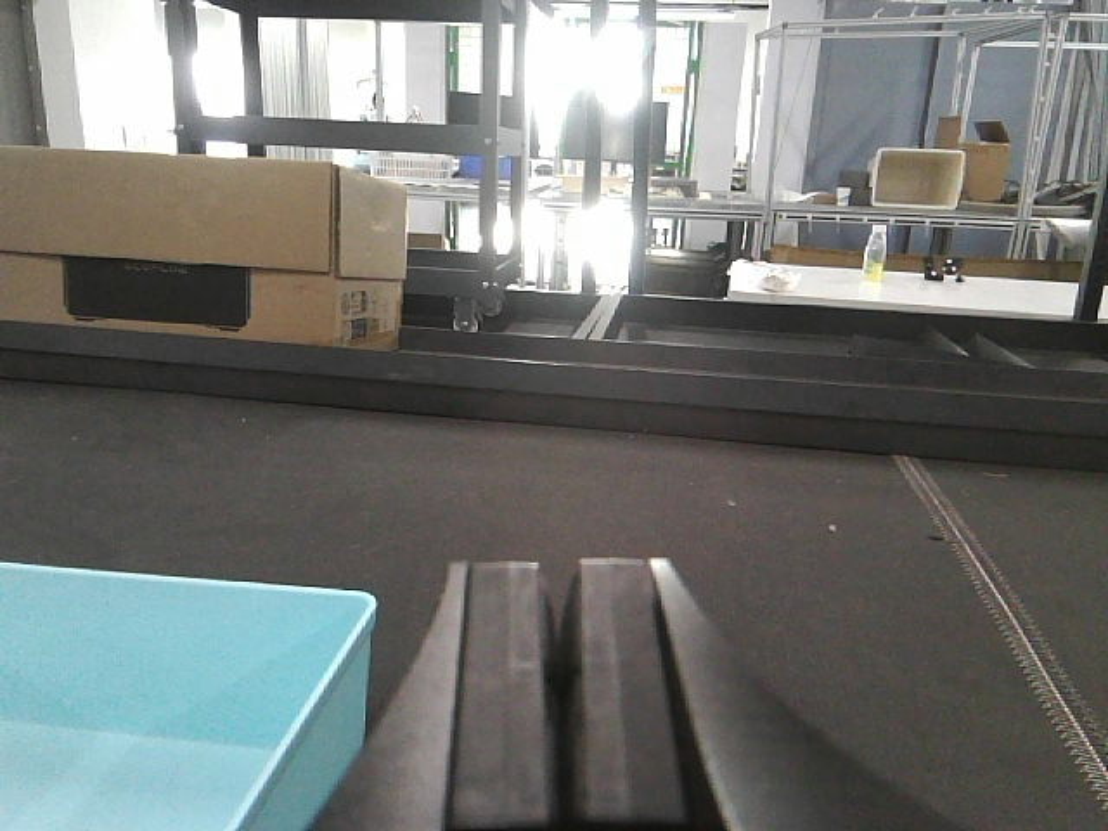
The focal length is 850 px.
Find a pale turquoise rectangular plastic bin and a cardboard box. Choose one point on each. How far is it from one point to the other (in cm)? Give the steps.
Pale turquoise rectangular plastic bin: pixel (170, 702), depth ≈ 49.3 cm
Cardboard box: pixel (255, 250), depth ≈ 104.8 cm
Difference across the image ≈ 37.7 cm
Depth difference = 104.8 - 49.3 = 55.5 cm
Straight-line distance = √(difference across the image² + depth difference²) = √(37.7² + 55.5²) = 67.1 cm
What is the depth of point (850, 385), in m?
0.948
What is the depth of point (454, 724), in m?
0.083
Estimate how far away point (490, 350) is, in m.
1.266
